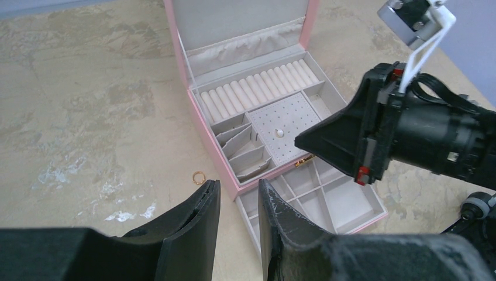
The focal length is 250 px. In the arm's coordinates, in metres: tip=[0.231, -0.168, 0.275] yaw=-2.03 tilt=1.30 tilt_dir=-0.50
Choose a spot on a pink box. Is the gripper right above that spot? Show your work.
Pink box: at (262, 92)
Where the gripper would land: (218, 235)
Error right in the image ≈ 0.055 m
Error up in the image ≈ 0.216 m
Image right, in the arm's axes = (cos(yaw), sin(yaw)) = (cos(-2.03), sin(-2.03)) = (-0.443, -0.896)
Image up, in the arm's axes = (-sin(yaw), cos(yaw)) = (0.896, -0.443)
Move = error right × image right + error up × image up = 0.055 × (-0.443, -0.896) + 0.216 × (0.896, -0.443) = (0.169, -0.145) m
Target = tip + move = (0.231, -0.168) + (0.169, -0.145) = (0.400, -0.313) m
Distance to move = √(0.169² + (-0.145)²) = 0.223 m
Lined up (within 0.02 m)? 0.223 ≥ 0.02, so no
